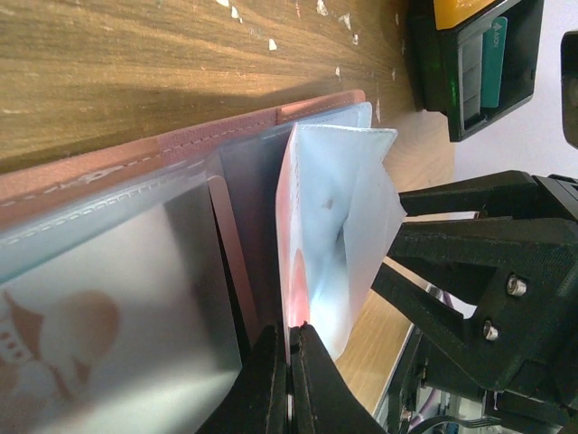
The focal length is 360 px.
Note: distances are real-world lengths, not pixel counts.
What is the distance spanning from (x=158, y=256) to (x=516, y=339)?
0.12m

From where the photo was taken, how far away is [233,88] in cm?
9.4

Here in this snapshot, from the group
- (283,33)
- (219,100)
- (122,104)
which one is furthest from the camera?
(283,33)

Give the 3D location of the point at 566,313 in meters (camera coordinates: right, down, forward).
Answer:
(0.087, 0.029, 0.109)

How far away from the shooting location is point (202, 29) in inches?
3.25

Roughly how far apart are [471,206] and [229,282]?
0.12m

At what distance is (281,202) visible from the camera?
0.322 feet

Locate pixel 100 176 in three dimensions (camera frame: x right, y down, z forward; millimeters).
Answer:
(-34, -8, 65)

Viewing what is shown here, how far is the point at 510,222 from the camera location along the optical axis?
0.12 metres

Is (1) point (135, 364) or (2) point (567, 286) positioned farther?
(2) point (567, 286)

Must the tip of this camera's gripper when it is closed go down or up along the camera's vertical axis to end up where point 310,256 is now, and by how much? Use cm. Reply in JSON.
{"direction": "up", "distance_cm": 2.2}

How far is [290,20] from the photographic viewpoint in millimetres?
113

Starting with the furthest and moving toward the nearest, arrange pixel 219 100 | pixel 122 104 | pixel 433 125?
pixel 433 125, pixel 219 100, pixel 122 104

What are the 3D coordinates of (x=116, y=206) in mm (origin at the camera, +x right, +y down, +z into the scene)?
(-33, -3, 67)

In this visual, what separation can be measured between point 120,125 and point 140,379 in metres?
0.05

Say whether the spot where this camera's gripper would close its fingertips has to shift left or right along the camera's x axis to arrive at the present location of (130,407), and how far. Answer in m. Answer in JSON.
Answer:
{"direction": "left", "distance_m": 0.034}

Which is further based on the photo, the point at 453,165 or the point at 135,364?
the point at 453,165

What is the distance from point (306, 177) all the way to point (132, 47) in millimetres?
62

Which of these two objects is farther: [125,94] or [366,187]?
[366,187]

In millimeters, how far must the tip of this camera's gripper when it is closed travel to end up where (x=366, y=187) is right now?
64

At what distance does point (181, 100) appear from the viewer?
80 mm

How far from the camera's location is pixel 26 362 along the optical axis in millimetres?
56

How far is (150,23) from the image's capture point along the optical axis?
0.231ft

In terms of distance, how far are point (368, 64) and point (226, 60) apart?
0.362ft

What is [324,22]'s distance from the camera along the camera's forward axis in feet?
0.44

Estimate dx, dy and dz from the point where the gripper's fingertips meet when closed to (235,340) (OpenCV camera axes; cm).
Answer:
(-1.6, 0.0, 0.5)

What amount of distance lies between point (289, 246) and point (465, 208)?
0.10 m
